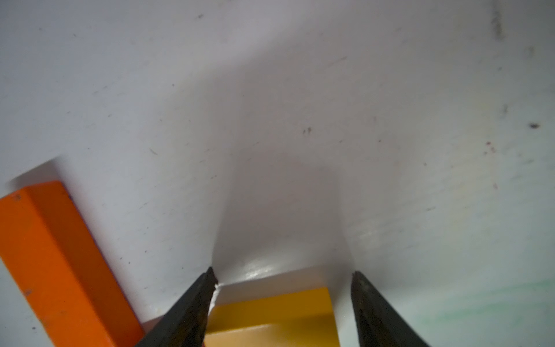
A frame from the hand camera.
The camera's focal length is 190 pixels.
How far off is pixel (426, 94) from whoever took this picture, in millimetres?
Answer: 82
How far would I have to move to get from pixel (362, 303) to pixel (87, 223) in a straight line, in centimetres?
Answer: 13.5
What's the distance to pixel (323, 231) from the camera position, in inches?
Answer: 3.7
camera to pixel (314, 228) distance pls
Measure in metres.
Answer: 0.095
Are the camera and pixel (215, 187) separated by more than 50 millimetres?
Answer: Yep.
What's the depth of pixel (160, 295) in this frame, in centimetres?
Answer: 10.5
